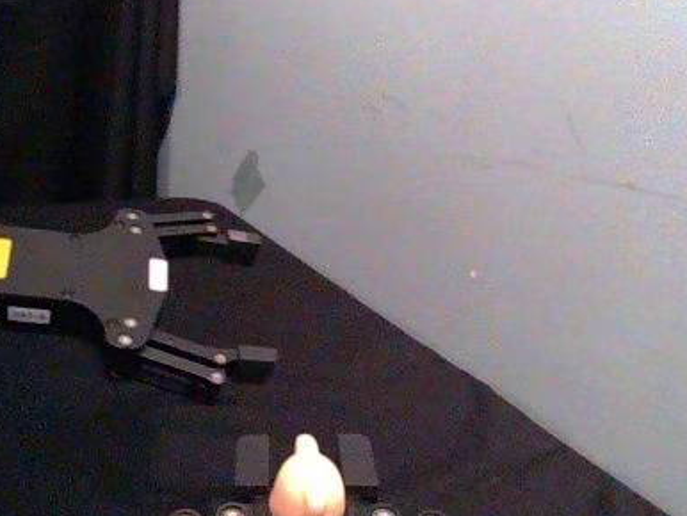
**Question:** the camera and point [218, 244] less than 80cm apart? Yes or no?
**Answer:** Yes

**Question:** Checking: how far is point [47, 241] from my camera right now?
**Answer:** ~31.6cm

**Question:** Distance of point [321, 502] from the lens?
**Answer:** ~14.1cm

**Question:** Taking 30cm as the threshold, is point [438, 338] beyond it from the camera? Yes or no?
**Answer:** Yes

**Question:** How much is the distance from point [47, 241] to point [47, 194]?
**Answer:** ~65.7cm

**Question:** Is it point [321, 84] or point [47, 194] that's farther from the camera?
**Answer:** Point [47, 194]

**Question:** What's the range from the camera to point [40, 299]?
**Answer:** ~29.3cm

